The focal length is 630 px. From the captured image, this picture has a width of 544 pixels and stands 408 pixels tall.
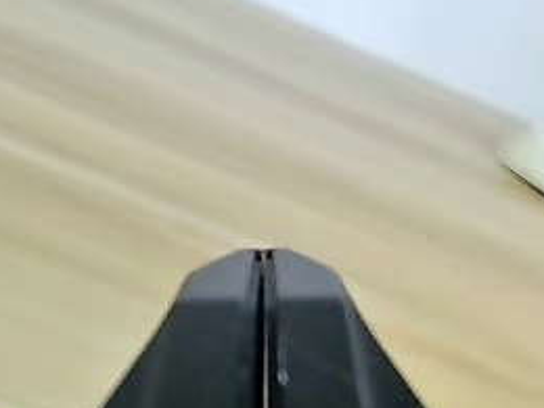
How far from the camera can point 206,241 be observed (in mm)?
259

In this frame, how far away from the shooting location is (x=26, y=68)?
0.30 metres

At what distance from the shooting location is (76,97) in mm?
304

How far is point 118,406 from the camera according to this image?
65 mm

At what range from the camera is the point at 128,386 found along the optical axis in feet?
0.22
